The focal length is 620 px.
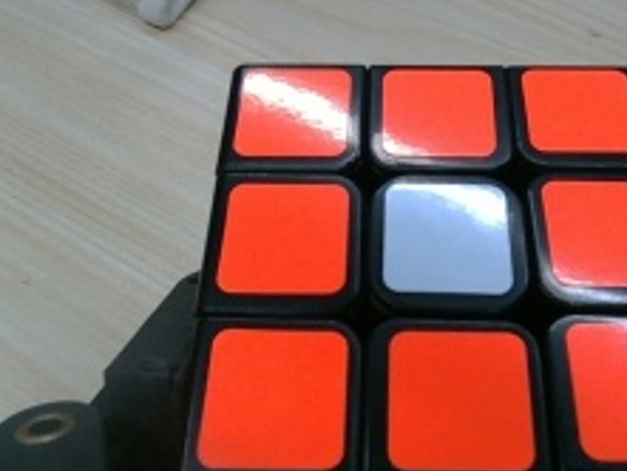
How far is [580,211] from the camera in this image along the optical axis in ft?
0.232

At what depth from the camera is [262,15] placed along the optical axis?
0.220 metres

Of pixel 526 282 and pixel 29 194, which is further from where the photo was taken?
pixel 29 194

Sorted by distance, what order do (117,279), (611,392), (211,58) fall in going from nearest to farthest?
(611,392) → (117,279) → (211,58)

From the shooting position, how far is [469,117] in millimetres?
80

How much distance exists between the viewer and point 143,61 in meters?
0.208

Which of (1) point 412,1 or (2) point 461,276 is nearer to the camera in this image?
(2) point 461,276

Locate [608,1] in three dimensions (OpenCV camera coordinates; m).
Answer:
(0.110, -0.087, 0.223)

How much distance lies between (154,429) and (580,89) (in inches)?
2.68

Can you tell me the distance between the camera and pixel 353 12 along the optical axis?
0.220 meters

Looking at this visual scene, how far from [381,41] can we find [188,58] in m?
0.064

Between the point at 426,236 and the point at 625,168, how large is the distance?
27 millimetres

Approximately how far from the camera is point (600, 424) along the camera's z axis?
57 mm

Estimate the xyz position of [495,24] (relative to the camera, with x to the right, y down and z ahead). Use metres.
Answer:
(0.065, -0.075, 0.217)

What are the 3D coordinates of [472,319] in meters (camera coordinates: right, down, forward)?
(0.017, 0.009, 0.066)

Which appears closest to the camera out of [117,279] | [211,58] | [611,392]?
[611,392]

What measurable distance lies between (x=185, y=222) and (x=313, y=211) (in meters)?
0.105

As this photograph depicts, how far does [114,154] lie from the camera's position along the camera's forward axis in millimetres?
186

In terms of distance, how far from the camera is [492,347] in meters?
0.062

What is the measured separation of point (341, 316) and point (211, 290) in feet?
0.048

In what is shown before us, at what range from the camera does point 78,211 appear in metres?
0.176

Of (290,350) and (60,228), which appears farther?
(60,228)

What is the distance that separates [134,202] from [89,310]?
0.111 ft
